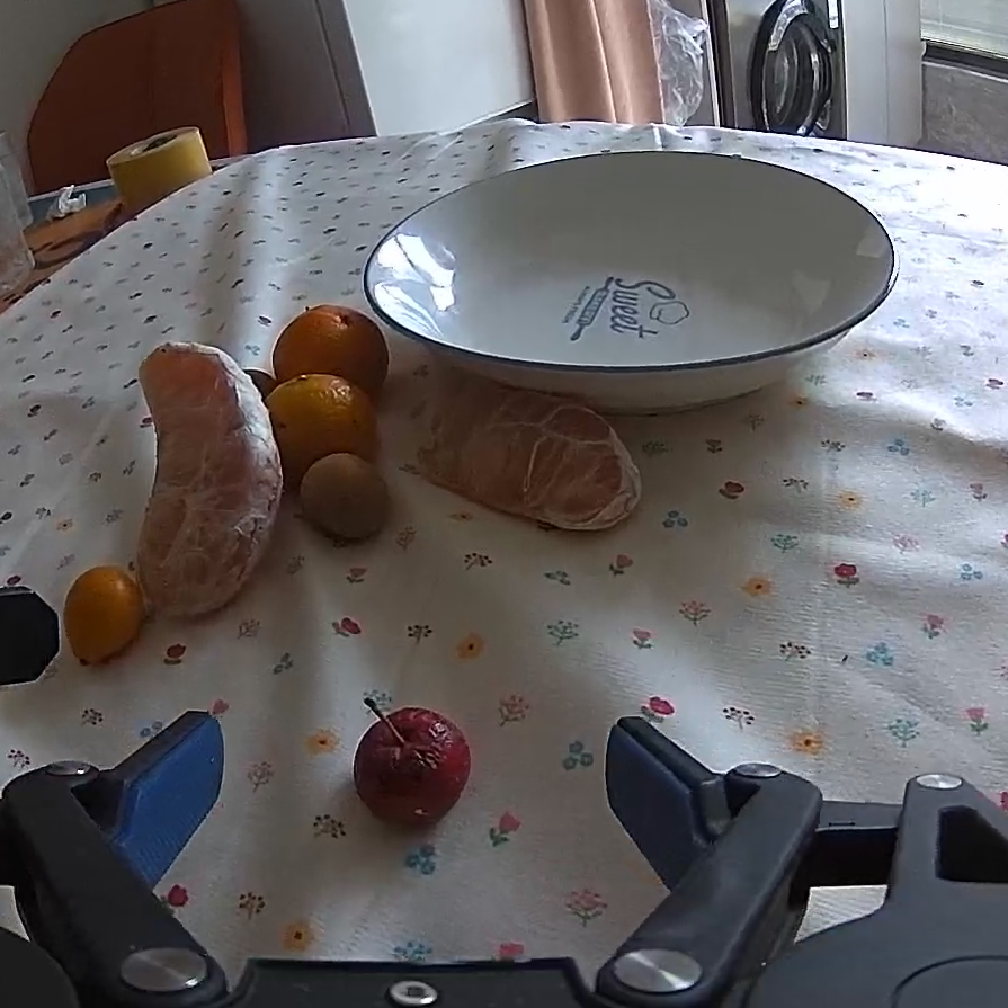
i wonder if the small red fruit is wider than 1 centimeter
Yes

Which one is more in the foreground, the cloth or the empty plate?
The cloth

how far away is the small red fruit from the camera in this shot
Use cm.
17.3 centimeters

